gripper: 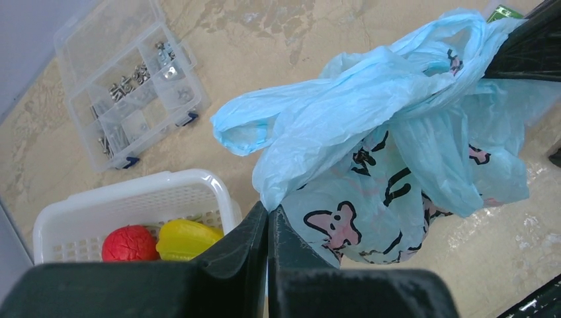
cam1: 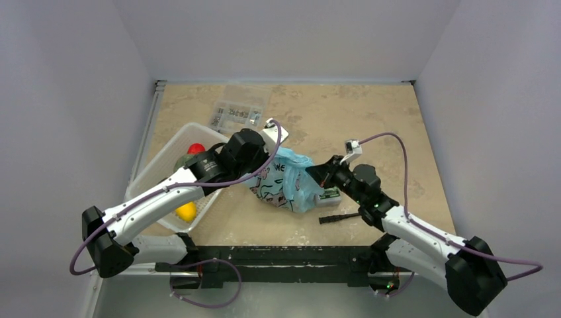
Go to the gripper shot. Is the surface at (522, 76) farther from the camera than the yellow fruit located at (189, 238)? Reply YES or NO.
NO
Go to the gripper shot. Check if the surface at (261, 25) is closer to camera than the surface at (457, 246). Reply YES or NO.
NO
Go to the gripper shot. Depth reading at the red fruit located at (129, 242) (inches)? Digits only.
14.0
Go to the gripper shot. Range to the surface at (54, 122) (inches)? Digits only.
19.1
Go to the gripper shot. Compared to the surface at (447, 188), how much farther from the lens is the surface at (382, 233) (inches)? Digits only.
1.0
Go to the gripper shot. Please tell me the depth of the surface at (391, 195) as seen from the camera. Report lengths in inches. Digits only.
6.9
